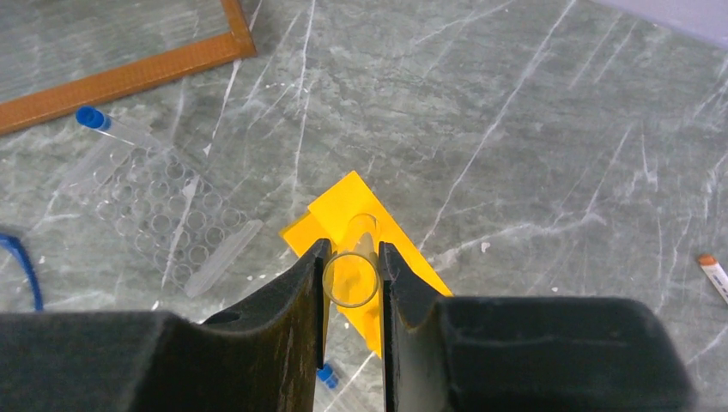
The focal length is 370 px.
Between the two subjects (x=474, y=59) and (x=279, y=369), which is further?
(x=474, y=59)

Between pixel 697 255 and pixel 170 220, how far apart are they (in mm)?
484

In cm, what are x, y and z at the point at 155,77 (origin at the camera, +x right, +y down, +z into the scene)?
(-17.4, -10.3, 30.0)

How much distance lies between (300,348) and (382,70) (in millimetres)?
291

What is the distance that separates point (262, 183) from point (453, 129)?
177 millimetres

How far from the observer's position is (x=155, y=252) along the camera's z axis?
31.7 cm

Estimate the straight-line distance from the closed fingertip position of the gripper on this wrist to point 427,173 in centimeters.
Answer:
19.9

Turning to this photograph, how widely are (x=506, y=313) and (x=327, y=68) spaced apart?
1.077 ft

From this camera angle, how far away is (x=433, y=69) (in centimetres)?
33.7

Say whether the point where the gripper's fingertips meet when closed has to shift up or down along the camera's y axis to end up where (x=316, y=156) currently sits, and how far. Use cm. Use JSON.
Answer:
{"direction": "up", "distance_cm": 6.1}

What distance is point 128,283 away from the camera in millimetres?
315

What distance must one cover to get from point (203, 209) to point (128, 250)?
72 mm

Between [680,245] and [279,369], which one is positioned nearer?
[279,369]

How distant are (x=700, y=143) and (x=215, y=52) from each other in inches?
17.72

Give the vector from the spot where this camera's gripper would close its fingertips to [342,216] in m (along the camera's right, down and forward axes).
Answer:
(-0.012, -0.011, 0.087)

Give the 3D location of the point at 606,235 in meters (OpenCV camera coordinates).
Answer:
(0.219, 0.029, 0.344)

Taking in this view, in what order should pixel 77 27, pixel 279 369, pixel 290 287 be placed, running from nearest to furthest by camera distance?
pixel 279 369 < pixel 290 287 < pixel 77 27

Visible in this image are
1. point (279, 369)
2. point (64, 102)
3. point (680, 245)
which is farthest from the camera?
point (680, 245)

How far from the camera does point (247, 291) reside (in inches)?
12.66

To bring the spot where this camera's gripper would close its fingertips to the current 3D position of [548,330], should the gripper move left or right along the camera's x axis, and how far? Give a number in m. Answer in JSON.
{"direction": "right", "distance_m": 0.022}

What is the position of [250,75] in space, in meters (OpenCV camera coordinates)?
(-0.106, -0.113, 0.327)

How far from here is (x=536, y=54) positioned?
344 millimetres

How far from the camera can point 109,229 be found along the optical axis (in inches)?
12.40

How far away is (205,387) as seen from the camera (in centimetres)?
4.5

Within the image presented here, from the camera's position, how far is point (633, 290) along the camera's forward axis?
34.4 cm

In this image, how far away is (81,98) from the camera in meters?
0.295

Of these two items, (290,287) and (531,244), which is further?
(531,244)
